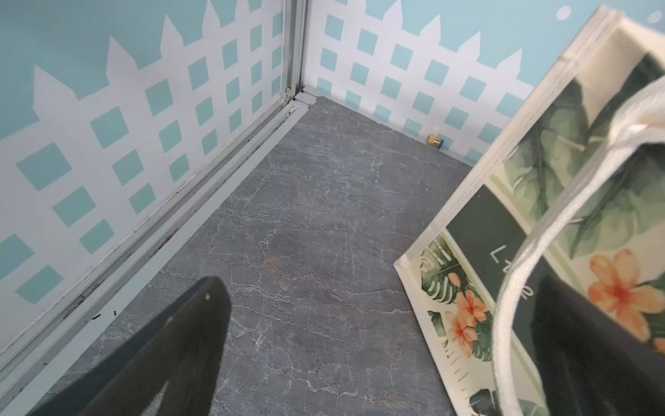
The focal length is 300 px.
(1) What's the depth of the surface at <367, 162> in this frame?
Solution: 50.0 centimeters.
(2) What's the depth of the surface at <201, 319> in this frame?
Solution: 8.1 centimeters.
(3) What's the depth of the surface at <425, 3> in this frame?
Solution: 42.5 centimeters.
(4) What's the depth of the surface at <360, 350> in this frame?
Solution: 32.2 centimeters.
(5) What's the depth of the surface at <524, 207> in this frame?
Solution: 21.9 centimeters.
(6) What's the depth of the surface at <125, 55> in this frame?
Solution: 27.1 centimeters.
